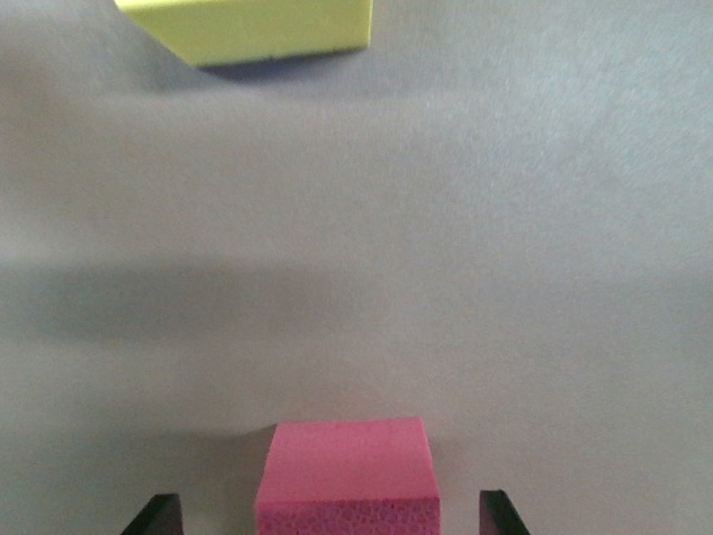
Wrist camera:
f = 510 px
Compute the depth of the small matte hot-pink foam cube in camera coordinates. In mm, please.
156
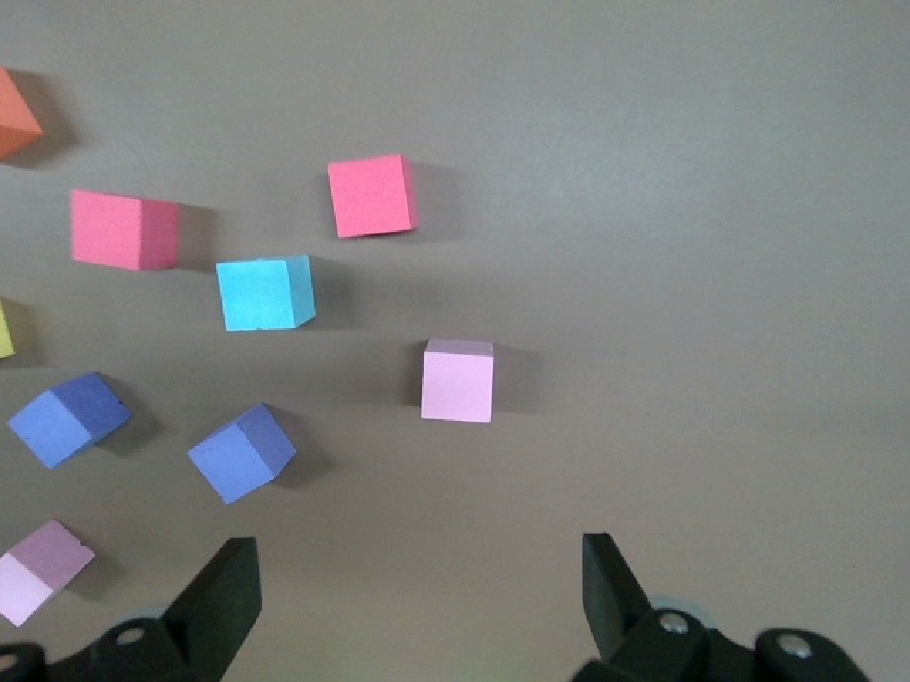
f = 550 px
Compute the depth of the pink block located at x=374, y=199 in camera coordinates. In mm, please.
444
